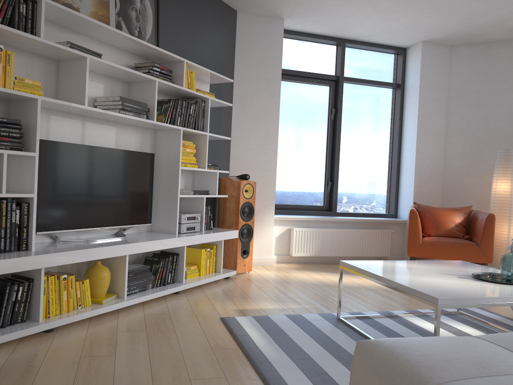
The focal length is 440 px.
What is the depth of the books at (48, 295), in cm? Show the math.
Opposite edges: (47, 274), (48, 318)
Physical span: about 27.9 cm
Span in the image = sqrt((48 - 47)^2 + (318 - 274)^2) = 44 px
Depth = focal length * physical span / span in the image = 440 * 27.9 / 44 = 279.0 cm
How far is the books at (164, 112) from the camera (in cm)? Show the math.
Opposite edges: (165, 99), (163, 122)
Physical span: about 20.5 cm
Span in the image = sqrt((165 - 163)^2 + (122 - 99)^2) = 23 px
Depth = focal length * physical span / span in the image = 440 * 20.5 / 23 = 392.2 cm
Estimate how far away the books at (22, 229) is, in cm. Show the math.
Opposite edges: (22, 202), (22, 250)
Physical span: about 30.5 cm
Span in the image = 250 - 202 = 48 px
Depth = focal length * physical span / span in the image = 440 * 30.5 / 48 = 279.6 cm
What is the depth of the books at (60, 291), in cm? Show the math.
Opposite edges: (55, 272), (66, 312)
Physical span: about 27.5 cm
Span in the image = sqrt((66 - 55)^2 + (312 - 272)^2) = 41 px
Depth = focal length * physical span / span in the image = 440 * 27.5 / 41 = 295.1 cm
